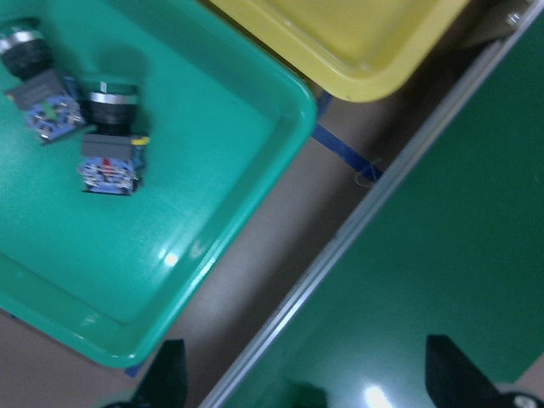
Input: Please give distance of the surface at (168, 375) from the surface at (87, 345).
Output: The distance is about 20.8 centimetres.
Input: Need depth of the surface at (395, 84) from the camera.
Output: Approximately 24.9 centimetres.
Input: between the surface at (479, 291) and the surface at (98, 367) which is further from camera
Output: Farther: the surface at (98, 367)
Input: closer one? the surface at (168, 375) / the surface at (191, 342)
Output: The surface at (168, 375), I think.
